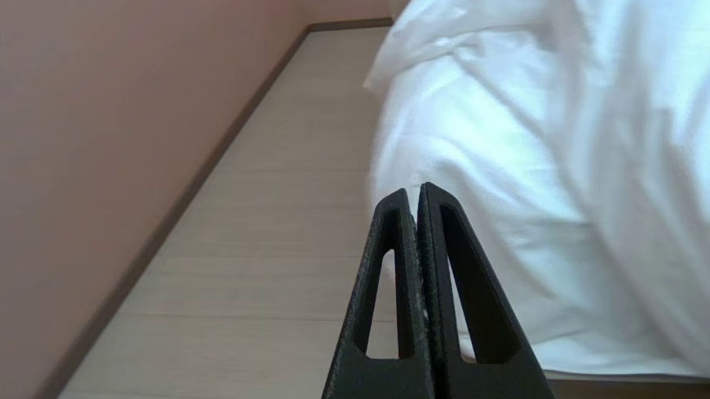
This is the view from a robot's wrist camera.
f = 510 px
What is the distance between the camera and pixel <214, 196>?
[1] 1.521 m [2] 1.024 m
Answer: 1
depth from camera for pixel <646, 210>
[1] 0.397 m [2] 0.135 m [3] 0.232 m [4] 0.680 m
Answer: 1
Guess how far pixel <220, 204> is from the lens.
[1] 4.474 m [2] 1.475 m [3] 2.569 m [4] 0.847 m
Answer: 2
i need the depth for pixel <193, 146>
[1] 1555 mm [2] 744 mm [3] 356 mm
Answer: 1
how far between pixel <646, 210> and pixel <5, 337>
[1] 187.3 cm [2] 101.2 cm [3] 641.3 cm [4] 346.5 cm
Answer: 2
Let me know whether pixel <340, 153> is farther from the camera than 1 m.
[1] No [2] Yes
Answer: 2
